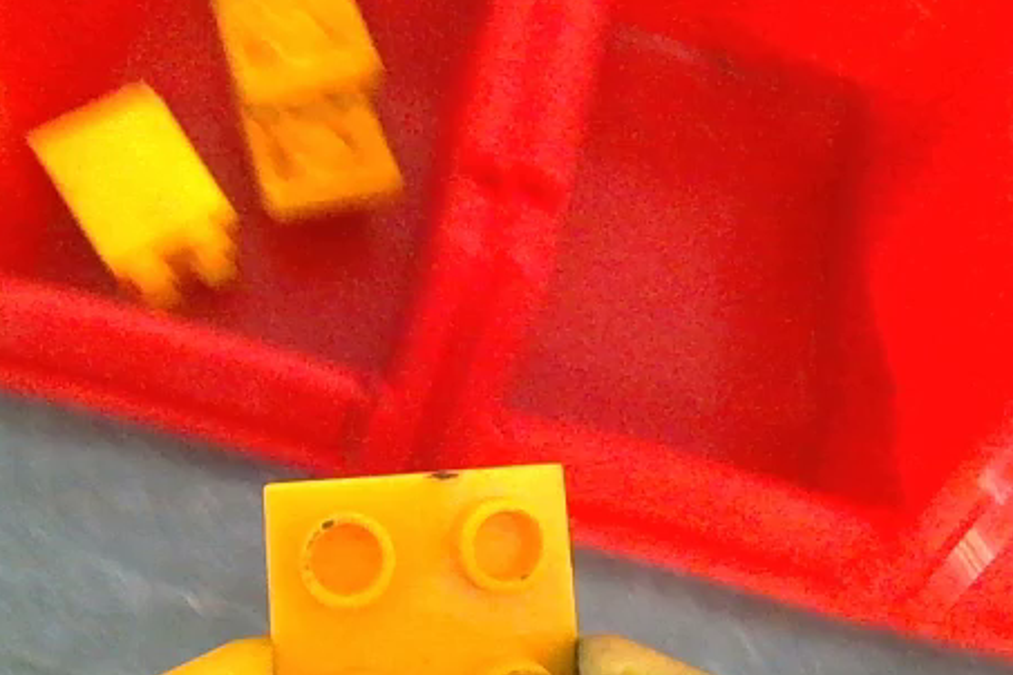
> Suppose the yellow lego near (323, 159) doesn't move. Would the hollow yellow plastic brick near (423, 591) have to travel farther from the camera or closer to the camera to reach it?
farther
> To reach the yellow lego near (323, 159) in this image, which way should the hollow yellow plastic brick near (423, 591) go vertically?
up
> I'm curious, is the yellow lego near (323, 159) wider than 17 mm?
Yes
